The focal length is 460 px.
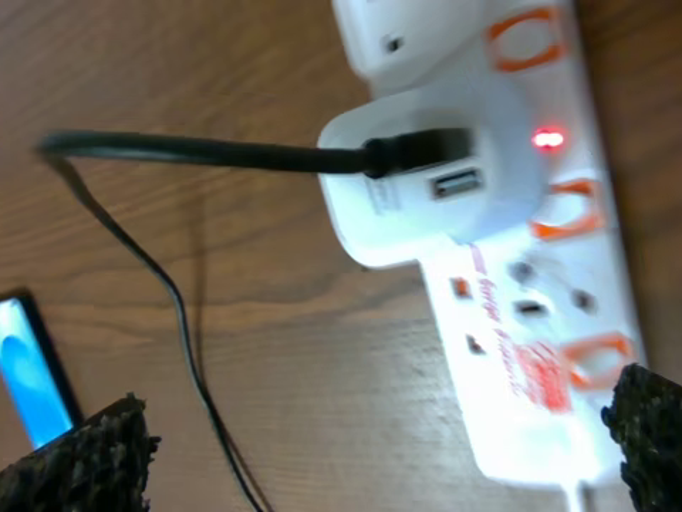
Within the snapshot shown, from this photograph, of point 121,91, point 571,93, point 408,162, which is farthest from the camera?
point 121,91

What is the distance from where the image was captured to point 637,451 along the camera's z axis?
0.271ft

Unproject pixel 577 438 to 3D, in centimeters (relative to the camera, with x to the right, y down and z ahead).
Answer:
(8.6, 6.6, 16.2)

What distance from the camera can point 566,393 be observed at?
0.523 feet

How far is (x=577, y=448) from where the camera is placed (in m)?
0.163

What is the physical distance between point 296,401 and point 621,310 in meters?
0.171

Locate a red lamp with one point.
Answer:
[547, 138]

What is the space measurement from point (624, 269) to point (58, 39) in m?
0.312

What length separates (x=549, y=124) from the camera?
0.139 m

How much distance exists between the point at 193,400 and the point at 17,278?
17.7cm

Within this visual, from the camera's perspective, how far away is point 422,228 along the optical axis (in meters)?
0.136

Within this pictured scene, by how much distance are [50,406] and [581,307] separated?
386 mm

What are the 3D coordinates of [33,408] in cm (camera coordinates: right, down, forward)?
(-24.7, 12.3, 38.0)

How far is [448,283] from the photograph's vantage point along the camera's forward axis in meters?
0.170

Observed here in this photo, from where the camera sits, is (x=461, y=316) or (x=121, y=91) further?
(x=121, y=91)

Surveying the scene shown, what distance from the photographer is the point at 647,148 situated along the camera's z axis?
0.151 meters

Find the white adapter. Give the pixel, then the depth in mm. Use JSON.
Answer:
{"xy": [438, 185], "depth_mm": 128}

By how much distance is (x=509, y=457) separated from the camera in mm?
178

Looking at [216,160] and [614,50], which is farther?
[614,50]
